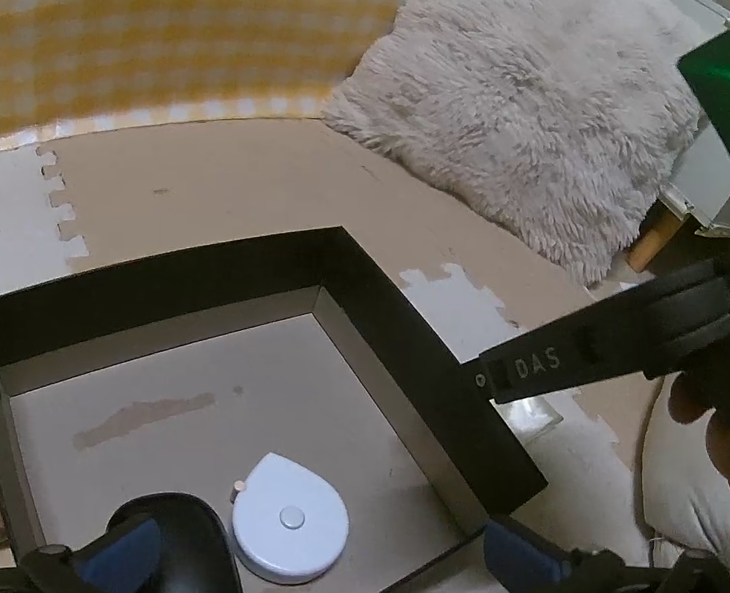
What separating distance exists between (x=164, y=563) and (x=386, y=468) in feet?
0.428

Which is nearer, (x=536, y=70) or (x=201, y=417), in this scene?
(x=201, y=417)

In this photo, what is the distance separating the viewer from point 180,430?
227mm

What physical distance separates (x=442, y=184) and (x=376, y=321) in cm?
29.7

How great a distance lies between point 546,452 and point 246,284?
8.54 inches

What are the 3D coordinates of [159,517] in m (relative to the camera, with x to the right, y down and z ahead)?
(-0.080, 0.084, 0.168)

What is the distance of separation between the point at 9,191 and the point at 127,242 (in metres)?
0.135

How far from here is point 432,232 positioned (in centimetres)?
45.8

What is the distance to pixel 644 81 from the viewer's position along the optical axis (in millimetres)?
412

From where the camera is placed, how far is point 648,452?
0.314 metres

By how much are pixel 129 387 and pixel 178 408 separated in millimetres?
29

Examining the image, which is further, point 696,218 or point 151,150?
point 696,218

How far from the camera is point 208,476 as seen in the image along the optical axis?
0.214 metres

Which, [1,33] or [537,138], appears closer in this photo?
[1,33]

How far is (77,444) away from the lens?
0.202 meters

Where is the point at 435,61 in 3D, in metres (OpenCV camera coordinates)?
(0.077, -0.251, 0.481)

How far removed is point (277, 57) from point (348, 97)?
100 millimetres

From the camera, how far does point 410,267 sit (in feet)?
1.319

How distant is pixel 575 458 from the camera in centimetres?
30.9

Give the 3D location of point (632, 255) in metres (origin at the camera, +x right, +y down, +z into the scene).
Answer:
(0.368, -0.073, 0.619)

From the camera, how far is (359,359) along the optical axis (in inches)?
11.34

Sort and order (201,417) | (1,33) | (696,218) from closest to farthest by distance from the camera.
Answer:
(201,417) → (1,33) → (696,218)

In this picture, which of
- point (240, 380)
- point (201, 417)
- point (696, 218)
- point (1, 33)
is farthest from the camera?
point (696, 218)
